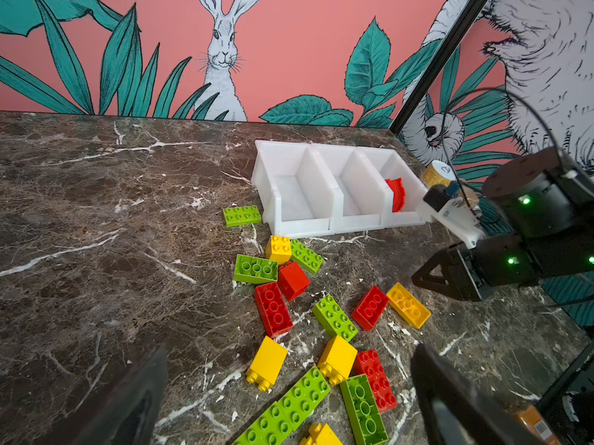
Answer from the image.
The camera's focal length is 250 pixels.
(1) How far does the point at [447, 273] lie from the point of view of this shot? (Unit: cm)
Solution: 35.4 centimetres
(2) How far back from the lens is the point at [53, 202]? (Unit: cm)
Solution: 34.6 centimetres
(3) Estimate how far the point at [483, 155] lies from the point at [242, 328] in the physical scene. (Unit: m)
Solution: 0.796 metres
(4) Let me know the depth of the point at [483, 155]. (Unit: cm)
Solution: 74.0 centimetres
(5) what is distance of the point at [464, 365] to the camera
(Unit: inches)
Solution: 16.5 inches
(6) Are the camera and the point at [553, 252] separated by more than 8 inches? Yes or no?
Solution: Yes
